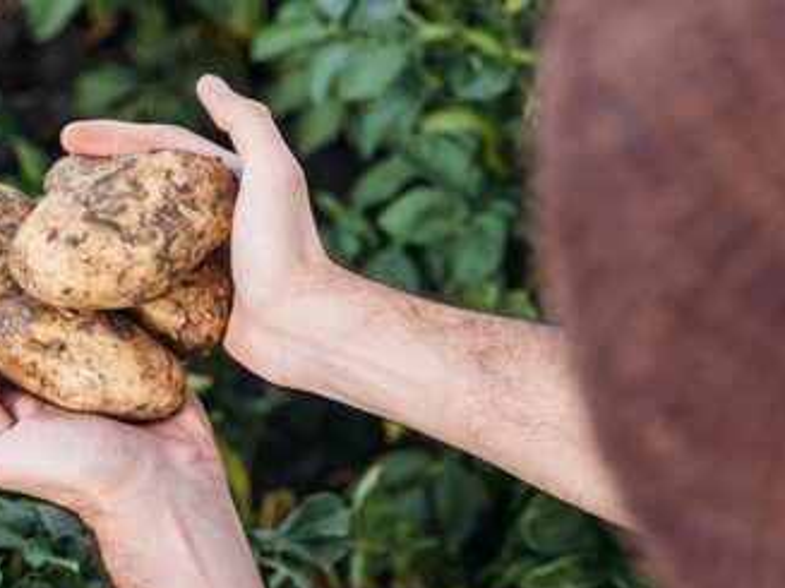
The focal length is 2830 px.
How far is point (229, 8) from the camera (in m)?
1.520
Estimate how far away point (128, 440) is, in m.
1.143
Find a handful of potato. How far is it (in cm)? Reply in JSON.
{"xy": [90, 277], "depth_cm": 113.4}
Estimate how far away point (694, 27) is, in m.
0.800
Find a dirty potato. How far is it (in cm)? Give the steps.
Pixel: (123, 229)
Edge pixels: (13, 274), (236, 183)
Span in the image = √((236 - 13)² + (274 - 183)²) = 241 px
Actual span ≈ 9.7 cm
Depth = focal length · actual span / span in the image = 2830 · 9.7 / 241 = 113.9 cm
